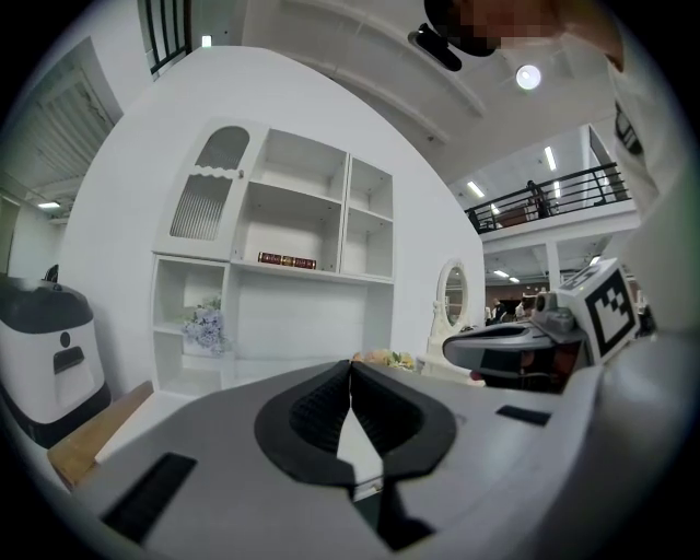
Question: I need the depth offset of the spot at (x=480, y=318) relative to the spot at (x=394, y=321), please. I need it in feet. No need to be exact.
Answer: 3 ft

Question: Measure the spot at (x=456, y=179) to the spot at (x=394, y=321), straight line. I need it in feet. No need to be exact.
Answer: 17 ft

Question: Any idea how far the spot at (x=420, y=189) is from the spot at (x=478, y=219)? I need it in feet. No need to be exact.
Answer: 13 ft

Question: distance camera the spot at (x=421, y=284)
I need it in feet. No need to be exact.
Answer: 4 ft

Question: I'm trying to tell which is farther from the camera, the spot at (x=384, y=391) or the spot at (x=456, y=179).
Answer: The spot at (x=456, y=179)

